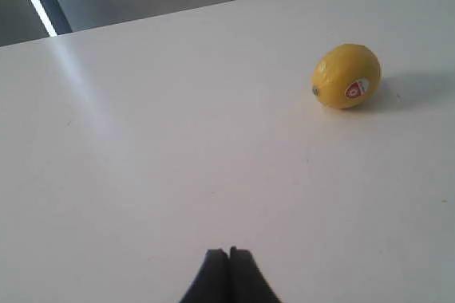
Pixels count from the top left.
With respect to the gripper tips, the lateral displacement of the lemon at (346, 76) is 10.5 cm to the right.
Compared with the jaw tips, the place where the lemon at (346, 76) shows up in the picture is higher.
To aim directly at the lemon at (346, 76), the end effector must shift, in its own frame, up.
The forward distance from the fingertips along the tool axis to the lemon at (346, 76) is 25.1 cm.
